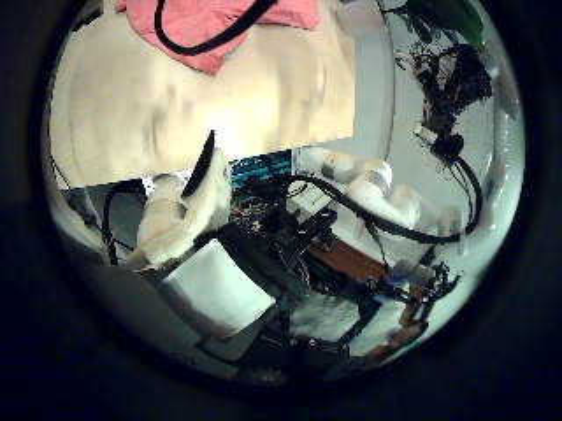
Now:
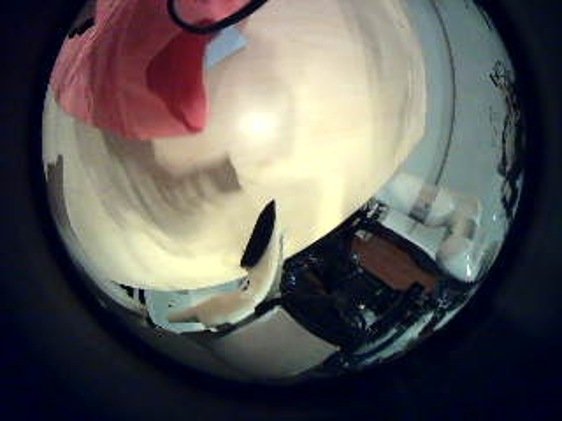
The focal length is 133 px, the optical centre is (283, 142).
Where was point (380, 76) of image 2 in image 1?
[290, 78]
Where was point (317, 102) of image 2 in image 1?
[251, 79]
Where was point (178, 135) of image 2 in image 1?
[207, 73]
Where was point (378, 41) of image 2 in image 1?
[294, 62]
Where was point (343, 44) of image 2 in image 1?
[268, 62]
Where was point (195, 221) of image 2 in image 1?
[197, 105]
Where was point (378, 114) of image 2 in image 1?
[287, 95]
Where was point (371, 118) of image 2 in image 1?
[281, 95]
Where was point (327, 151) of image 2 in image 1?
[254, 99]
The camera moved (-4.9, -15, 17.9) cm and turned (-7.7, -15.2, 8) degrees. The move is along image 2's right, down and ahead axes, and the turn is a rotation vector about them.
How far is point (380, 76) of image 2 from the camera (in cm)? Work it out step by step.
Same point in image 1: (290, 78)
Lens distortion: too large to triangulate
Depth ≈ 14.3 cm
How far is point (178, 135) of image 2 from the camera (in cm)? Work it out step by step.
Same point in image 1: (207, 73)
Lens distortion: too large to triangulate
Depth ≈ 6.8 cm
